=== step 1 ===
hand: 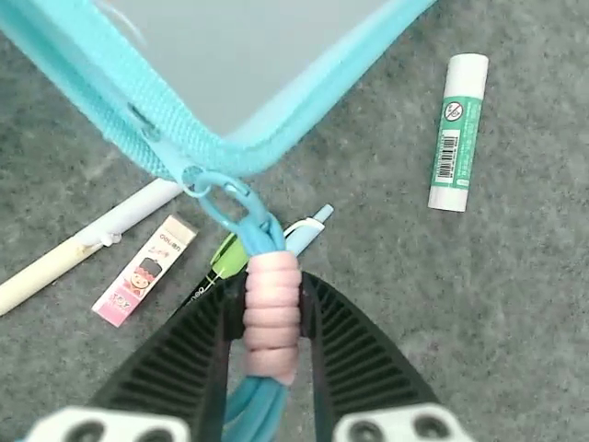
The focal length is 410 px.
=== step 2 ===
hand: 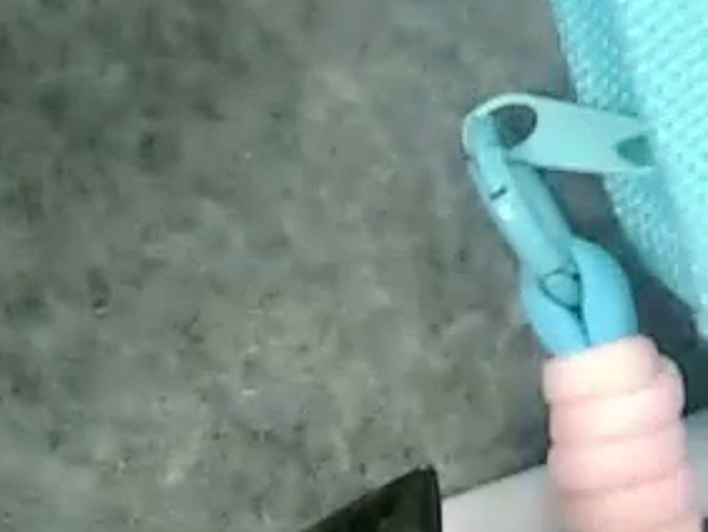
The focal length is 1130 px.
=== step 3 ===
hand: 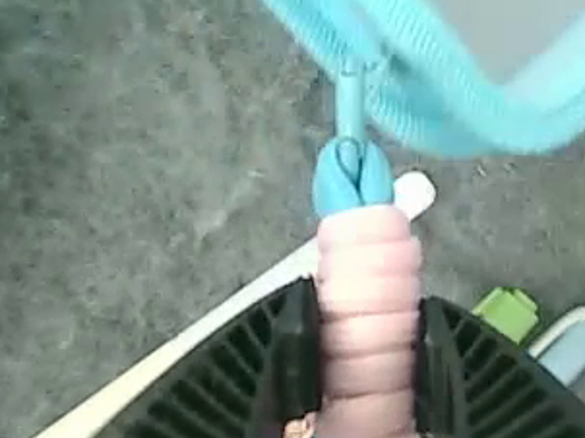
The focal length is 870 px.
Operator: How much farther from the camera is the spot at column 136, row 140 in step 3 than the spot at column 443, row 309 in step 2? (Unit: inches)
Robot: 4.2
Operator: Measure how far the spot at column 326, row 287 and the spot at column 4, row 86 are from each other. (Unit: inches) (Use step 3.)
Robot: 5.7
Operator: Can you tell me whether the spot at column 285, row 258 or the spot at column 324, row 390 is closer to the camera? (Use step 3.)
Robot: spot at column 324, row 390
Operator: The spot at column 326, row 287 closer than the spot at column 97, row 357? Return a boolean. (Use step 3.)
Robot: True
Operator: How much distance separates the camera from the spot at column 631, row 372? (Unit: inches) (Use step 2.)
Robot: 4.7
